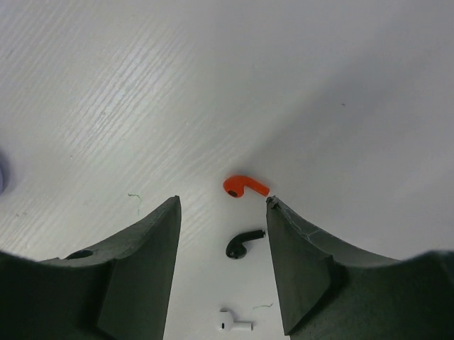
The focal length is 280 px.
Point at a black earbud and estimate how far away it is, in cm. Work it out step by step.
Pixel: (236, 246)
Edges: (228, 256), (256, 229)
Apparent size = sqrt((256 - 228)**2 + (256 - 229)**2) = 39 px
Actual size ~ 2.9 cm
Depth = focal length * actual size / apparent size = 280 * 2.9 / 39 = 20.8 cm
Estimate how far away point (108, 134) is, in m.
0.192
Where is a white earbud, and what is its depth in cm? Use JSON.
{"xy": [234, 325], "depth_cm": 22.8}
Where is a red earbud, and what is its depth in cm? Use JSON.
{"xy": [237, 183], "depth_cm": 19.0}
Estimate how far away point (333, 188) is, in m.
0.193
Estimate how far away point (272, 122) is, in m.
0.183
